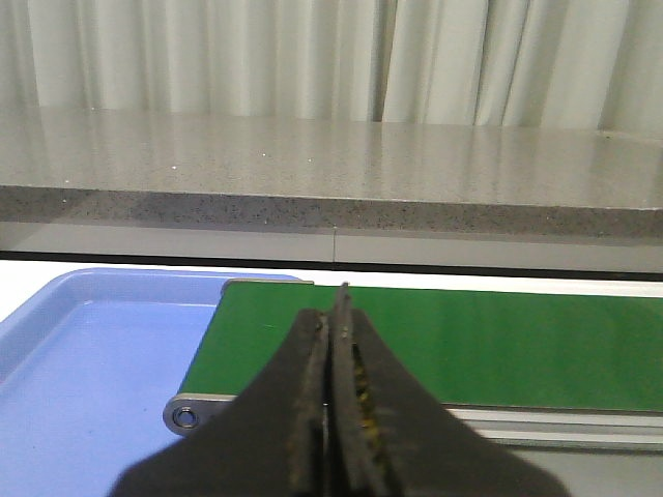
Would you say the blue tray near column 84, row 353 sits under 0.2 m away from the camera?
no
Do you think the spot at column 155, row 196 or the spot at column 84, row 64 is closer to the camera?
the spot at column 155, row 196
How much distance separates the camera from the spot at column 335, row 313, in meters? No need to be exact.
0.12 m
Where along the depth axis is the spot at column 209, row 216, counting from the camera, in meters? No need to be exact.
0.61 m
How far off is the spot at column 234, row 375 from whoever took this picture, in meters? No need to be exact.
0.33 m
What distance is the spot at column 448, row 115 from the camera at, in meters? No need to be exact.
1.17 m
